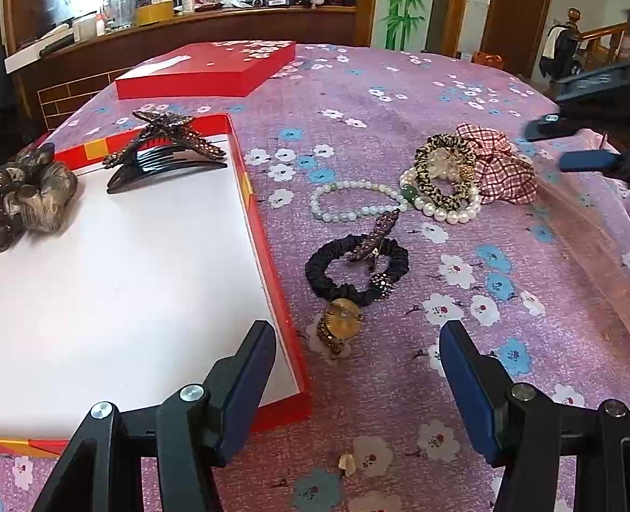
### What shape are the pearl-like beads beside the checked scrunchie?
They are round.

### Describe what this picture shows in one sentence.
Robot grippers reach over a purple flowered tablecloth with hair accessories, beaded bracelets and an open red-edged box with a white inside.

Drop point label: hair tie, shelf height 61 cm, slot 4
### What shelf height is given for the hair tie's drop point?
61 cm

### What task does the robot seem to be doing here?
It seems to be sorting hair accessories and jewellery into or out of a box.

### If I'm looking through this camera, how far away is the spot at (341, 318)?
About 0.160 m from the camera.

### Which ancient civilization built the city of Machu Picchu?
The Inca built Machu Picchu.

